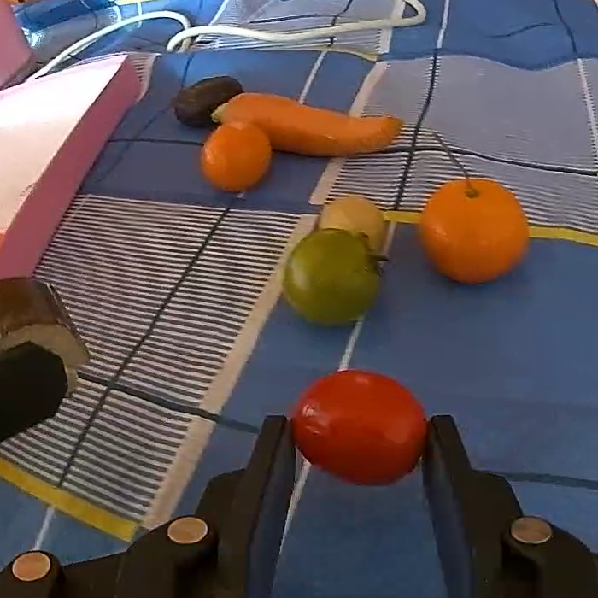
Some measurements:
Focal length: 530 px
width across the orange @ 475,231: 0.039 m
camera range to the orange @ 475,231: 0.180 m
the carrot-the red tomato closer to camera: the red tomato
